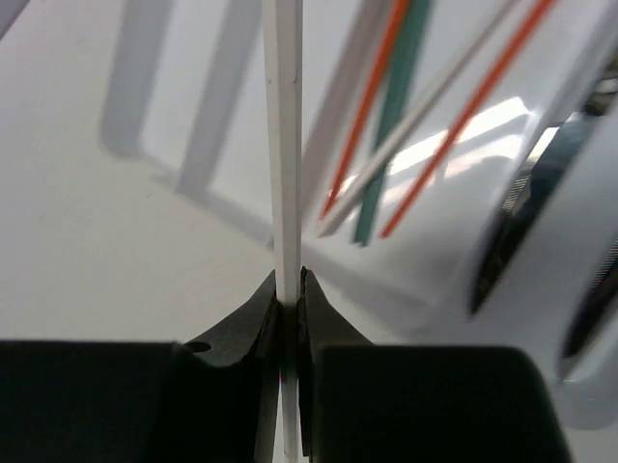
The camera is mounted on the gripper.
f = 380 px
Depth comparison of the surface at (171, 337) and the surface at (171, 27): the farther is the surface at (171, 337).
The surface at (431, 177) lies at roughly two hundred fourteen millimetres from the camera.
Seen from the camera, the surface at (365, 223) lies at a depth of two hundred thirty-four millimetres.
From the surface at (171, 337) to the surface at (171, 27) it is two hundred forty-eight millimetres.
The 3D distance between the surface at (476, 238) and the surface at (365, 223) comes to sixty-four millimetres.
